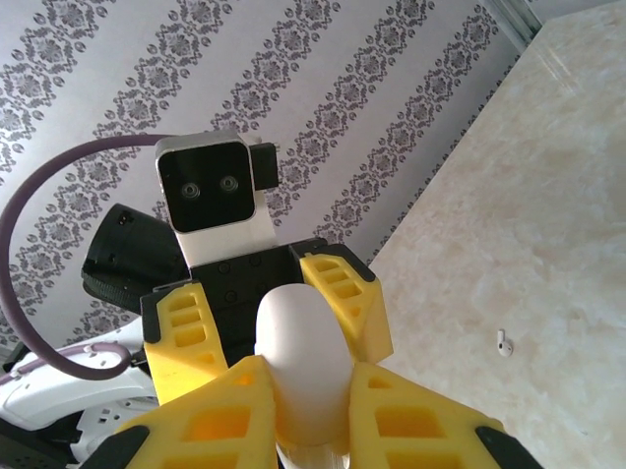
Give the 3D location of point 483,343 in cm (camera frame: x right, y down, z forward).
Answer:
(20.1, 12.9, 45.3)

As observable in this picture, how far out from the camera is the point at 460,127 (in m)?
0.779

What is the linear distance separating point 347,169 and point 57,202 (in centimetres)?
49.7

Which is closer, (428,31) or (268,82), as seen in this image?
(268,82)

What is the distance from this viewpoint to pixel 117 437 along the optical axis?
60 millimetres

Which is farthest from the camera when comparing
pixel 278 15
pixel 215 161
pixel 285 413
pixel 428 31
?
pixel 428 31

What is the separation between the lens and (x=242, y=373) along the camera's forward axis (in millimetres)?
83

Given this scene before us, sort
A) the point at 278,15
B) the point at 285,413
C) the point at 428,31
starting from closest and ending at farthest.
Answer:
1. the point at 285,413
2. the point at 278,15
3. the point at 428,31

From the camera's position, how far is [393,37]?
27.26 inches

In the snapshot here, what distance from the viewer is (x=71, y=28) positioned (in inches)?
21.77

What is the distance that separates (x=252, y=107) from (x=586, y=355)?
1.880 feet

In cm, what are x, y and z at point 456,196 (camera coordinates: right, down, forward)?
(23.6, -6.3, 63.9)

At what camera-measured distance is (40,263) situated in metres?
0.632

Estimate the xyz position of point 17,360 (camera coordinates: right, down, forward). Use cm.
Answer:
(-31.0, 13.2, 39.9)

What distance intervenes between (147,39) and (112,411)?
1.699 feet

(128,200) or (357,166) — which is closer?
(128,200)

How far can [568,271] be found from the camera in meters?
0.416

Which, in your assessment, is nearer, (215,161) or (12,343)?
(215,161)

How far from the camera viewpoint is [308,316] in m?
0.092

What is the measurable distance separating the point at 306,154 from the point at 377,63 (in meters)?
0.208

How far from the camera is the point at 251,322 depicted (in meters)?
0.193

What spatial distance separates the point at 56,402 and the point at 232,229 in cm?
29.7

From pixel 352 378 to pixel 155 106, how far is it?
63.7cm
